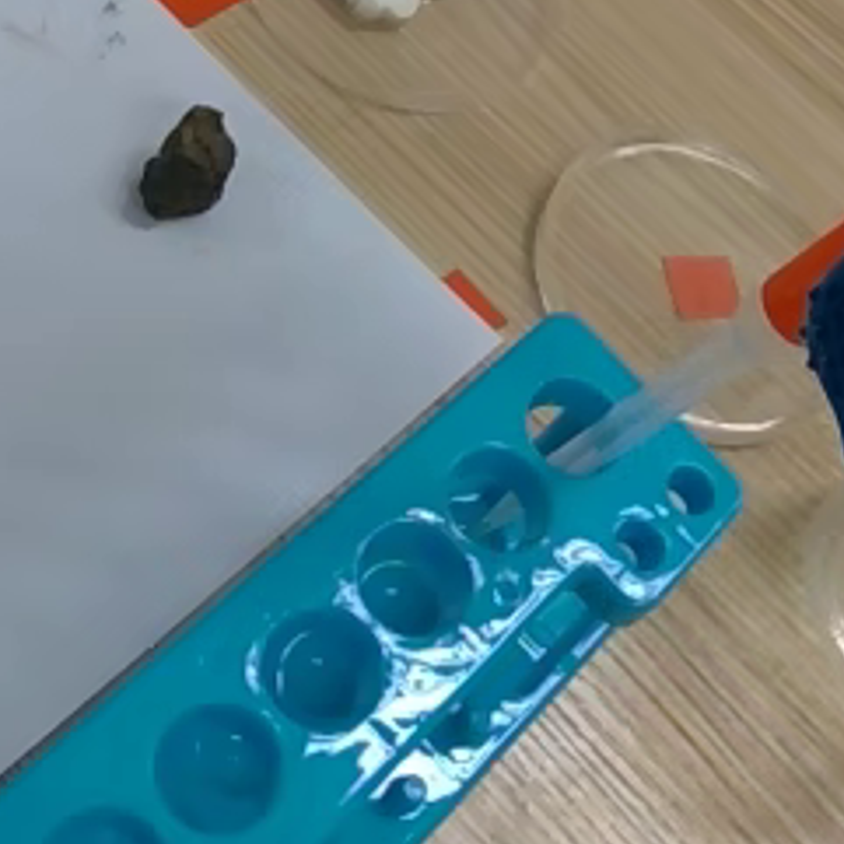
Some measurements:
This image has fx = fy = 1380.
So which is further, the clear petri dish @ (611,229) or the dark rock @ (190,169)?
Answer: The clear petri dish
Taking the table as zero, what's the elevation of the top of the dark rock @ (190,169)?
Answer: 21 mm
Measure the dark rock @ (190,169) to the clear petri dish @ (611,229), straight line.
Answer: 118 mm
